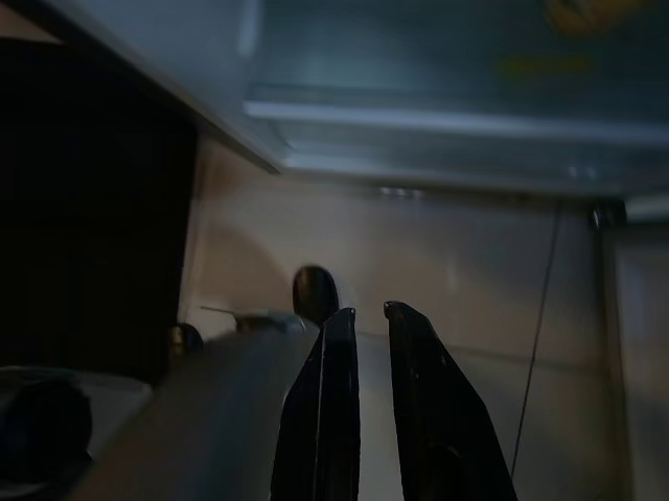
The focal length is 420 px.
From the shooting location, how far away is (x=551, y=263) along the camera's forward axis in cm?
59.0

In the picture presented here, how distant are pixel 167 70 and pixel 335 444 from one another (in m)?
0.24

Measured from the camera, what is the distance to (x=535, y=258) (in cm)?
59.4

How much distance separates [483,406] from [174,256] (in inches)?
25.13

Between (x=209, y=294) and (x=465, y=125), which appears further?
(x=209, y=294)

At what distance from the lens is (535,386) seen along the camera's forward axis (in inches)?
23.42

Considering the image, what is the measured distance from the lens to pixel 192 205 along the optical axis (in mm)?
645

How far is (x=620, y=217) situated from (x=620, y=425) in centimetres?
28.0

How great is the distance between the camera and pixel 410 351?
0.270 ft

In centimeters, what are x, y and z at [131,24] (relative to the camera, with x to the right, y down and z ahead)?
(-10.1, -10.8, 20.7)

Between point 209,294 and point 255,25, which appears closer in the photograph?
point 255,25

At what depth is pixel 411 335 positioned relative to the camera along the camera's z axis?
8.6 centimetres

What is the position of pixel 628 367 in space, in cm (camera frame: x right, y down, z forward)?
(36.7, 15.6, 52.8)

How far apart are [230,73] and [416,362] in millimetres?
310

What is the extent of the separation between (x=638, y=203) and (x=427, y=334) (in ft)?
1.71

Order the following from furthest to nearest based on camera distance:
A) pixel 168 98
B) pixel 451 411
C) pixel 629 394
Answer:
pixel 629 394
pixel 168 98
pixel 451 411

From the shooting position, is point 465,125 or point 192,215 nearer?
point 465,125

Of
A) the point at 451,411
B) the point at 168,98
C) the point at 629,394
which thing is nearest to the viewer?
the point at 451,411

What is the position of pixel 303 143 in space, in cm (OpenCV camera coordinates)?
(-3.7, -11.6, 48.6)

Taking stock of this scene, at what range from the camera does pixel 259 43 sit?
36.6cm

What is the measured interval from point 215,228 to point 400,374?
1.973ft

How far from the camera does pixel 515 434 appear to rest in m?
0.60

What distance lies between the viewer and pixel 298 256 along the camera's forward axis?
63.7cm
